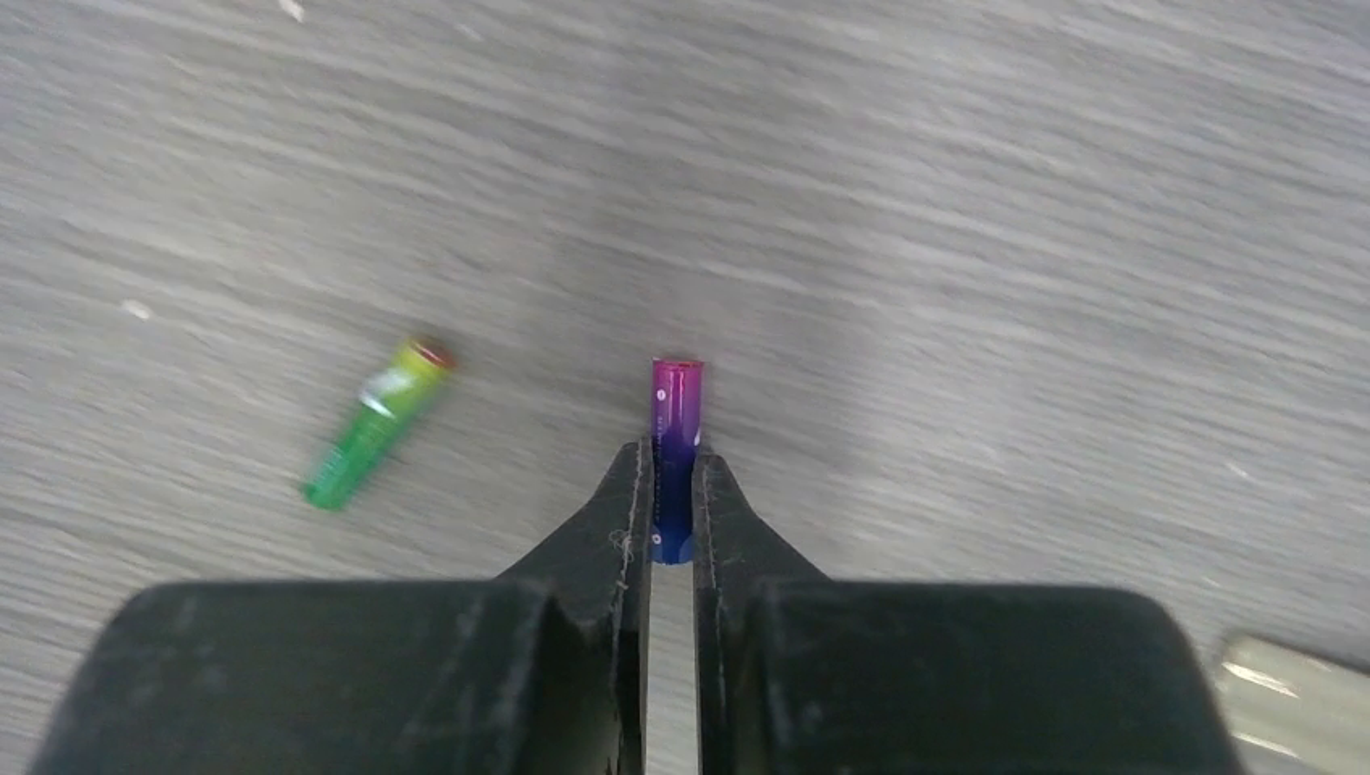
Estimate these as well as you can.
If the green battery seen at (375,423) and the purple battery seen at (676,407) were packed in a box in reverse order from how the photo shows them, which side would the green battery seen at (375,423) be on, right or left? right
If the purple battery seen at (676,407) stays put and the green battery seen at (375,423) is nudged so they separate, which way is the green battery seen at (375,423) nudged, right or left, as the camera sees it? left
